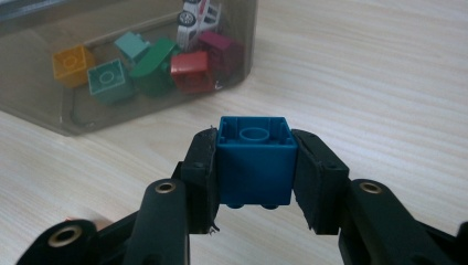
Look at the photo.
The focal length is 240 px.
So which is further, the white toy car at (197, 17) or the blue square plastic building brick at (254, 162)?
white toy car
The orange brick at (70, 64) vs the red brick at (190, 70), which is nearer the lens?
orange brick
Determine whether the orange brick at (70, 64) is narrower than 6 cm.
Yep
